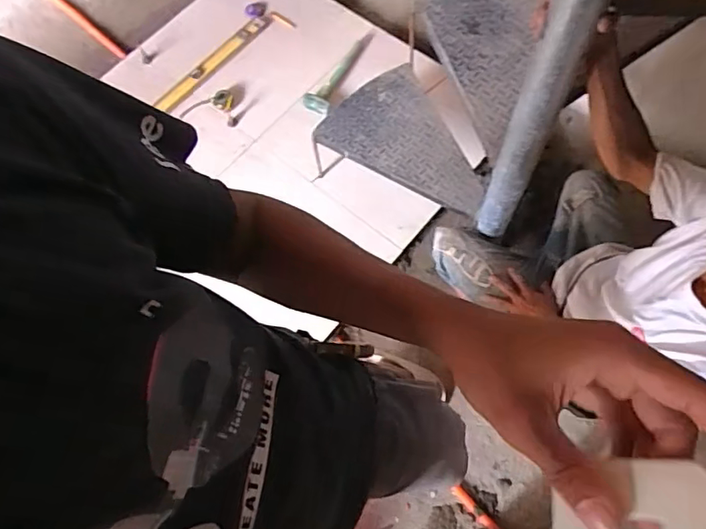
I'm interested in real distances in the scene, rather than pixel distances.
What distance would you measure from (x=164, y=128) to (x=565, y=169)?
4.718ft

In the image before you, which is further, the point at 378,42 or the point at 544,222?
the point at 378,42

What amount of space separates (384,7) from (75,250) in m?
1.989

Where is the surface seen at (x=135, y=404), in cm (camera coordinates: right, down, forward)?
(-10.3, 6.6, 25.1)

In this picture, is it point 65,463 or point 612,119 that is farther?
point 612,119

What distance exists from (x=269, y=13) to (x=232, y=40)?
160 mm

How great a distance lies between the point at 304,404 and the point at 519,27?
1.105 m

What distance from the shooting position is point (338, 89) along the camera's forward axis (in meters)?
1.717

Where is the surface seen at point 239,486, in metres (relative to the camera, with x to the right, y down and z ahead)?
(-0.074, 0.144, 0.346)

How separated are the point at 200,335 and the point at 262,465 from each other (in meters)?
0.126

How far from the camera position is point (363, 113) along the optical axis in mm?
1469

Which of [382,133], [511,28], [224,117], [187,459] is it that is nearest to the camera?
[187,459]

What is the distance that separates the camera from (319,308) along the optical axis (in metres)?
0.410

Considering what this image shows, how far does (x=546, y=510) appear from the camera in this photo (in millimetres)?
1271

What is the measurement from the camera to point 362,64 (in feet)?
5.827

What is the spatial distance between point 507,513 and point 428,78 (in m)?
1.313

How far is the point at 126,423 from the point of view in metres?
0.250

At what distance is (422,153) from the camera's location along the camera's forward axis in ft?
4.586

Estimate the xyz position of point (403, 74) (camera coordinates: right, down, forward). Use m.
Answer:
(0.143, -0.538, 1.506)

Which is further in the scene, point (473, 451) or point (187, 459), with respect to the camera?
point (473, 451)

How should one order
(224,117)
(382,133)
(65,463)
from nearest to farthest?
(65,463) < (382,133) < (224,117)

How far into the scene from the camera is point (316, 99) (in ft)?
5.616

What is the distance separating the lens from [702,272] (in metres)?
0.824
